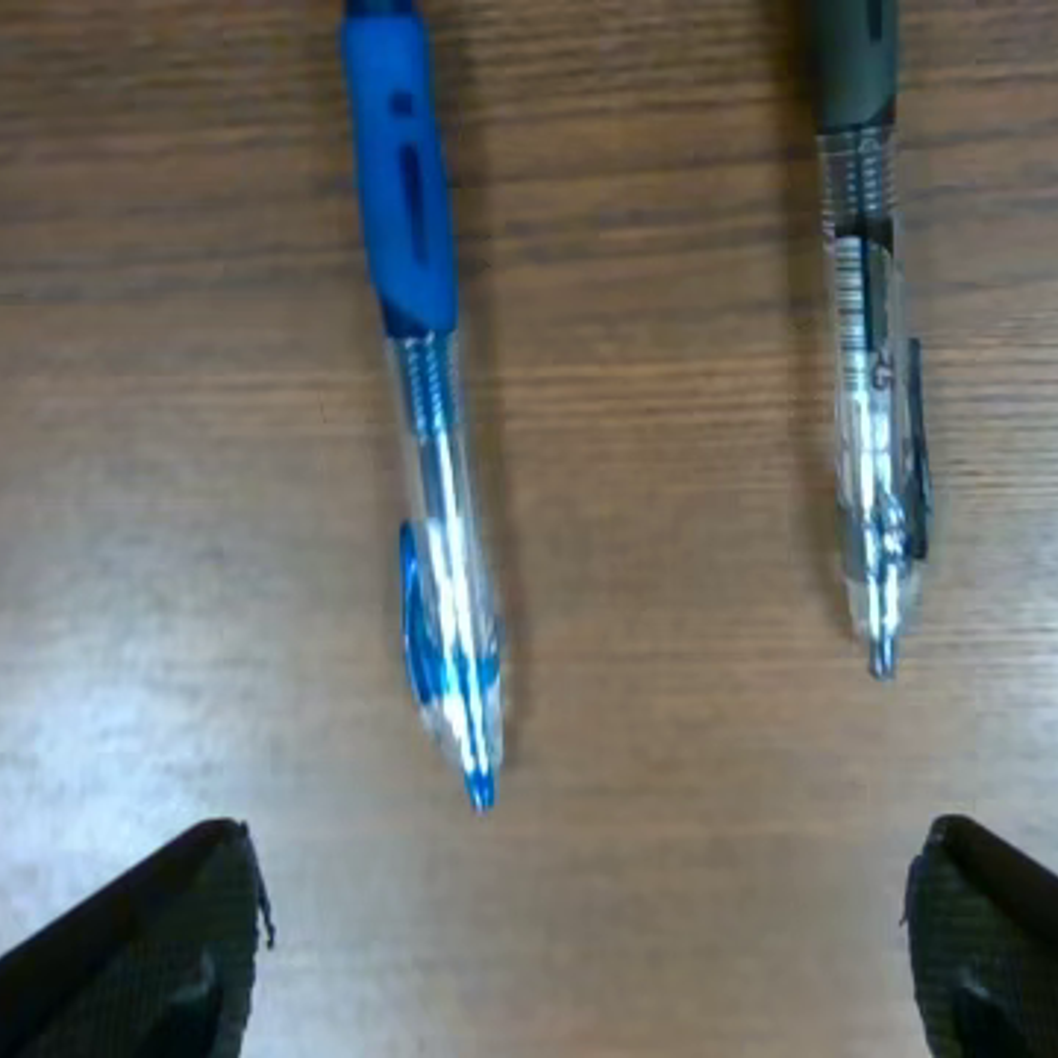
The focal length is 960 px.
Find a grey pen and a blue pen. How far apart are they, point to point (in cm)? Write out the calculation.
Grey pen: at (877, 524), depth ≈ 15.0 cm
Blue pen: at (454, 615), depth ≈ 15.9 cm
Offset across the image ≈ 6.9 cm
Depth offset = 15.9 − 15.0 = 0.9 cm
Distance = √(offset across the image² + depth offset²) = √(6.9² + 0.9²) = 7.0 cm
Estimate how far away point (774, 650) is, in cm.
16.8
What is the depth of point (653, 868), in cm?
18.9
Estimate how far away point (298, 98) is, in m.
0.131
